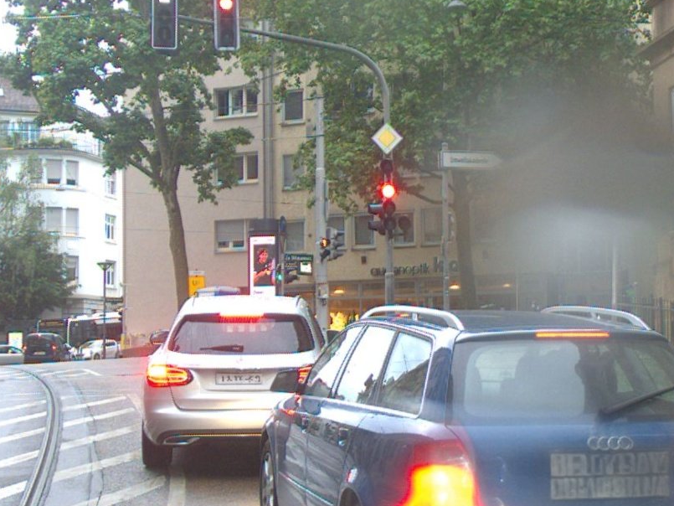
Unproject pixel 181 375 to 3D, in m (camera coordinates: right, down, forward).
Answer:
(-1.29, 0.97, 11.41)

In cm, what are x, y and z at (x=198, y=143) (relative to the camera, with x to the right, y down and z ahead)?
(-542, -409, 5406)

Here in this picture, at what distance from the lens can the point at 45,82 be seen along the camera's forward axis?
5082cm

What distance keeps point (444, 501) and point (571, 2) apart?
126ft

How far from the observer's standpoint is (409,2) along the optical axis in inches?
1706

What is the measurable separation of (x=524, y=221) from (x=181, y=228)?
1343 cm

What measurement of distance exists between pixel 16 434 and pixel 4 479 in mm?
3603

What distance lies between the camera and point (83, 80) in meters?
49.6

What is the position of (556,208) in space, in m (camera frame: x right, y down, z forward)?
(9.41, -1.84, 57.52)

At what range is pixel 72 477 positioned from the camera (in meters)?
11.4

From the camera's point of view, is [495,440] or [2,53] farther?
[2,53]

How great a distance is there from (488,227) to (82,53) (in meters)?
19.7

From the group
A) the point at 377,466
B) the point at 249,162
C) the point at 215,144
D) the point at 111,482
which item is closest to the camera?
the point at 377,466

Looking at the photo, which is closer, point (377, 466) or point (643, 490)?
point (643, 490)

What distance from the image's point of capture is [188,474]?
38.4 feet

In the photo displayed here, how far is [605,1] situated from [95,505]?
3424 centimetres

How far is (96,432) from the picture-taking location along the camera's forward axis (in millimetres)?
15202

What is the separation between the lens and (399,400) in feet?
19.9

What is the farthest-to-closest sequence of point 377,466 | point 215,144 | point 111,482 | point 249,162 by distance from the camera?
point 249,162, point 215,144, point 111,482, point 377,466

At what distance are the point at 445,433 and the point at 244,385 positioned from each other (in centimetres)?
619

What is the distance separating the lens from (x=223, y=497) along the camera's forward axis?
10339mm

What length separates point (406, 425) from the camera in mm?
5809

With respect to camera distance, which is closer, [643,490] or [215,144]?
[643,490]
